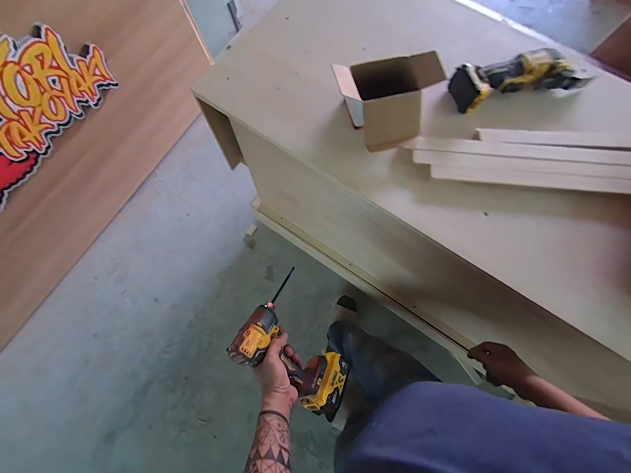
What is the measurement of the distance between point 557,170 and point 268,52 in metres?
0.668

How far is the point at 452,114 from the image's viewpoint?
65.1cm

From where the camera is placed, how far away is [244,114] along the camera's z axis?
636 mm

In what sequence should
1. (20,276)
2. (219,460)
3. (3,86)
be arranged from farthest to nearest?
(20,276), (219,460), (3,86)

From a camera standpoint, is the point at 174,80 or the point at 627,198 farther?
the point at 174,80

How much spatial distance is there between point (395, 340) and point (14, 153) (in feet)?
5.244

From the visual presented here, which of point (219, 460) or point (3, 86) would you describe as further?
point (219, 460)

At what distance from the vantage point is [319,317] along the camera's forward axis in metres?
1.337

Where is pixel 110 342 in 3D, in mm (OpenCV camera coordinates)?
(-902, 464, 1294)

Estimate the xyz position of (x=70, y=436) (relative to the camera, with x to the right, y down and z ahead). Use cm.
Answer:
(-101.3, 82.9, 121.8)

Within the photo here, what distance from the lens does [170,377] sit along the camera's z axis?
128.2 centimetres

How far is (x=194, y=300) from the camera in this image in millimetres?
1383

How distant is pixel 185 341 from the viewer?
1332 millimetres

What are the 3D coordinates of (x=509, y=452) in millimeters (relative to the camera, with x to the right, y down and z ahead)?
(167, 186, 253)

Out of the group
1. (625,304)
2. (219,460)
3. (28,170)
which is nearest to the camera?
(625,304)

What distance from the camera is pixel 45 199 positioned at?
1321 millimetres

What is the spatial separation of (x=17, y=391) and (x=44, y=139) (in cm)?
107.3

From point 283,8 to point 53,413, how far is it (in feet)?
5.718

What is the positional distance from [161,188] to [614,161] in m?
1.715

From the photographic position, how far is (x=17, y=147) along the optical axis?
1.007 meters

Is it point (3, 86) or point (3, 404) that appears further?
point (3, 404)

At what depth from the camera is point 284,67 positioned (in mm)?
661

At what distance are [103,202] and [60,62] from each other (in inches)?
26.69
